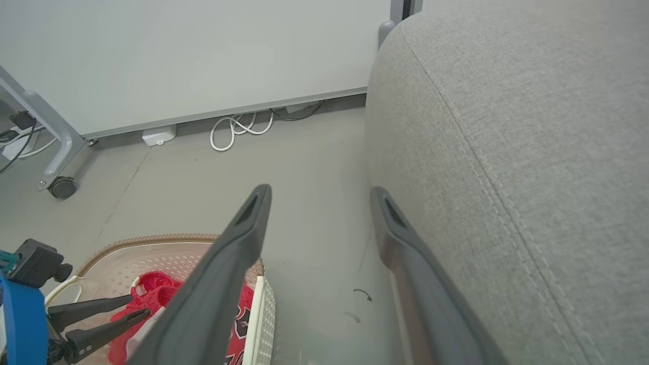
Prompt: The white box at (158, 137) — depth, in metres?
Response: Approximately 0.768 meters

Prompt: Which is nearer to us in this shot, the seat at (507, 152) or the caster at (61, 187)?
Response: The seat

Prompt: i need the depth for the basket at (152, 240)
I need it in metres.
Response: Approximately 0.359 meters

Prompt: depth of the point at (457, 109)
I need it in metres.
Response: Approximately 0.188 meters

Prompt: How much more depth does the point at (148, 86) have than the point at (90, 39), in metres?
Response: Approximately 0.100 meters

Prompt: How far does the camera sit from the point at (222, 221), in metres?
Response: Approximately 0.557 meters

Prompt: how much deeper in the frame is the point at (264, 76) than the point at (357, 275)
I need it in metres.
Response: Approximately 0.202 meters

